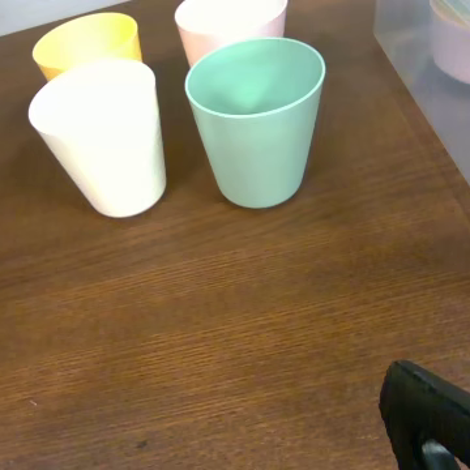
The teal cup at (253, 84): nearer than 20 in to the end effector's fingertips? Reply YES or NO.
YES.
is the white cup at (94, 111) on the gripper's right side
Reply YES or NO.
NO.
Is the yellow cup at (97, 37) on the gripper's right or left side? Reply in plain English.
Compared with the jaws, the yellow cup at (97, 37) is off to the left.
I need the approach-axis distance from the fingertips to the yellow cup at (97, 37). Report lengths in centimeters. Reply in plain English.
Along the tool axis, the yellow cup at (97, 37) sits beyond the tool tip by 29.1 cm.
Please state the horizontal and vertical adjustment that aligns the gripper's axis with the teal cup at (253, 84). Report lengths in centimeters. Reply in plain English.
In the gripper's frame, pointing the fingers straight at the teal cup at (253, 84) calls for a shift of 4.5 cm right and 4.0 cm up.
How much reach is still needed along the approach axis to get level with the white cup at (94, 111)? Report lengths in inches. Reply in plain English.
In the gripper's forward direction, the gap from the tips to the white cup at (94, 111) measures 8.6 in.
